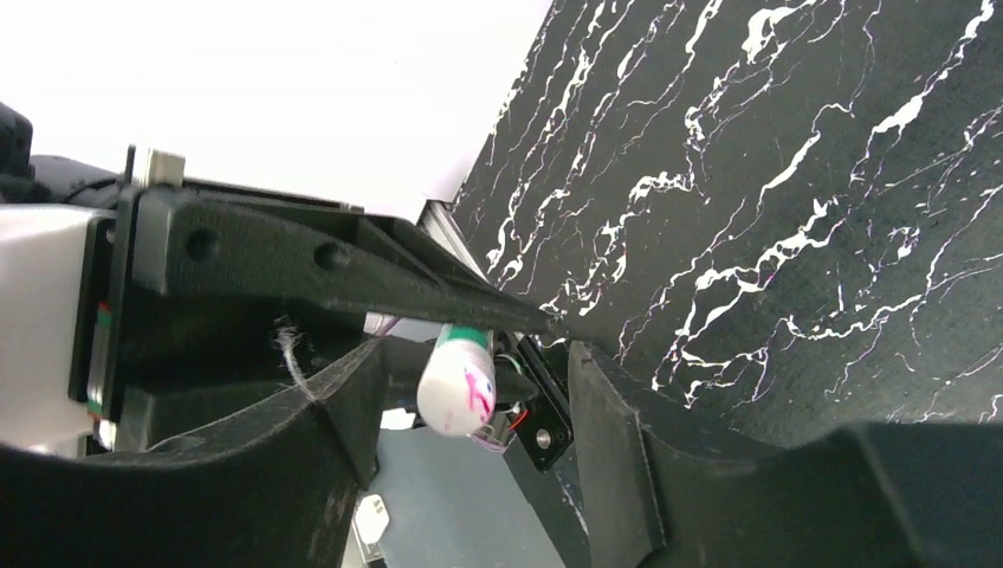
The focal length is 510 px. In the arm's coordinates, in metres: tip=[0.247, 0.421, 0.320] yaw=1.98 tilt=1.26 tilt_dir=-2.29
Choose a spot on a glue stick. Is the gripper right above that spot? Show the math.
Glue stick: pixel (458, 378)
Where the gripper would land: (475, 349)
Gap right in the picture ≈ 0.009 m (measured in the arm's xy plane; from this camera angle, the point appears left of the landing spot)
Gap up in the picture ≈ -0.008 m
Picture right, in the arm's axes = (cos(yaw), sin(yaw)) = (cos(1.98), sin(1.98)) = (-0.398, 0.917)
Picture up, in the arm's axes = (-sin(yaw), cos(yaw)) = (-0.917, -0.398)
Move = gap right * picture right + gap up * picture up = 0.009 * (-0.398, 0.917) + (-0.008) * (-0.917, -0.398) = (0.004, 0.011) m
New position = tip + move = (0.247, 0.421) + (0.004, 0.011) = (0.251, 0.432) m
Distance to move = sqrt(0.004^2 + 0.011^2) = 0.012 m
Lined up (within 0.02 m)? 0.012 < 0.02, so yes
